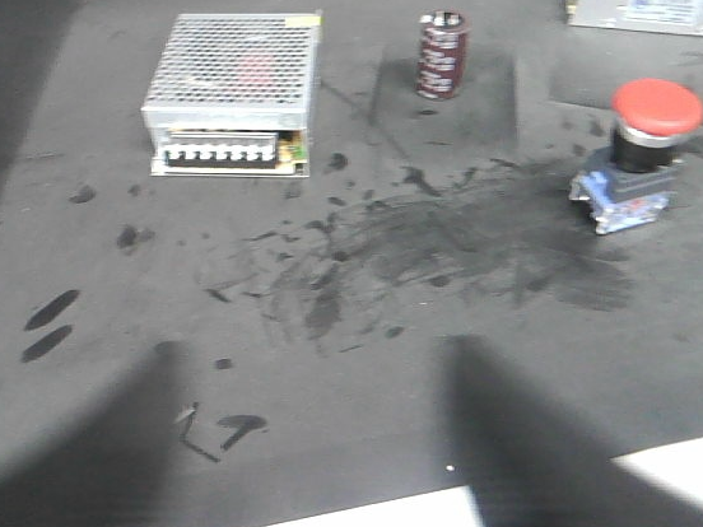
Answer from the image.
Does the surface at [692, 414] lie farther from the camera than the surface at [212, 197]? -> no
What is the distance between the camera and the surface at [305, 452], in cm? -> 27.6
In this picture, how far from the camera is the surface at [545, 121], in cm? -> 41.0
Please compute the straight-line distance between the surface at [223, 68] and the surface at [212, 197]. In cm, please. -> 8.5
Camera distance of the surface at [223, 68], in cm? -> 38.6
